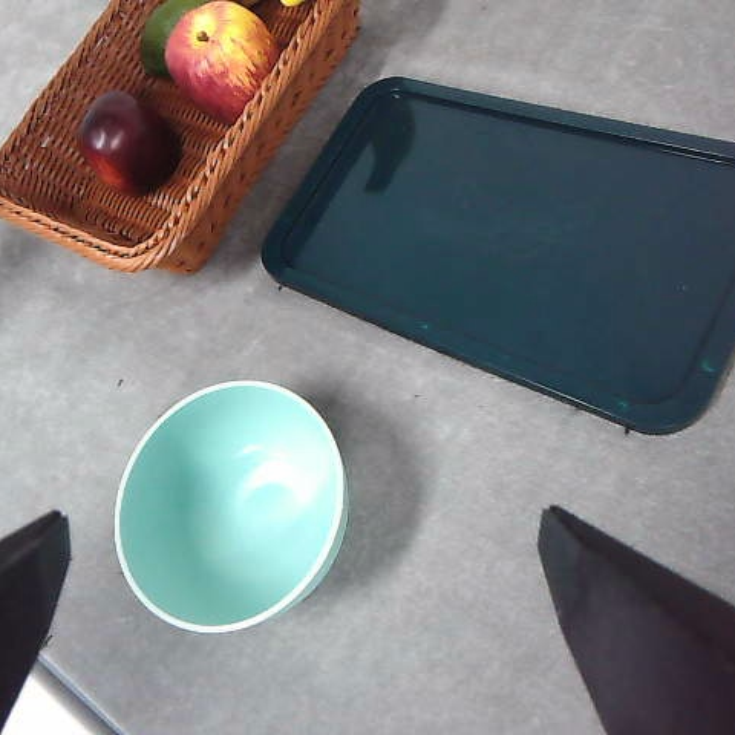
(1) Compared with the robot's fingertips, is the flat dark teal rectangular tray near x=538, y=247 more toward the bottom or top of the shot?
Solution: top
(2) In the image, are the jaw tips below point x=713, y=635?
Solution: no
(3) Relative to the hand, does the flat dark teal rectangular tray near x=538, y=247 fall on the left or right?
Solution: right
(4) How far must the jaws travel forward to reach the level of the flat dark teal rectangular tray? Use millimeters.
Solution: about 272 mm
